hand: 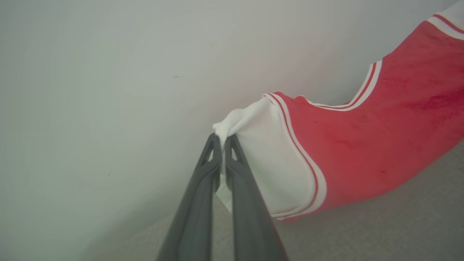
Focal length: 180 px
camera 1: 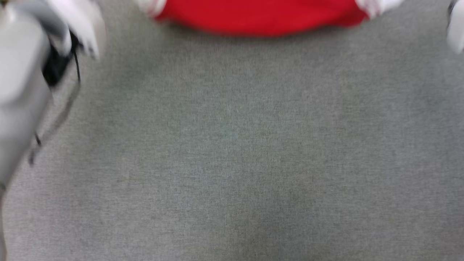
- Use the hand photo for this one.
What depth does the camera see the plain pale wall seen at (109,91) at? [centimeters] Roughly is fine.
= 28
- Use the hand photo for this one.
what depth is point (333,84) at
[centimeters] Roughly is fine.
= 41
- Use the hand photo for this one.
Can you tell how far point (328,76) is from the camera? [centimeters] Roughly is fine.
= 40
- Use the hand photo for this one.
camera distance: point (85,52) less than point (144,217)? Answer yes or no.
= Yes
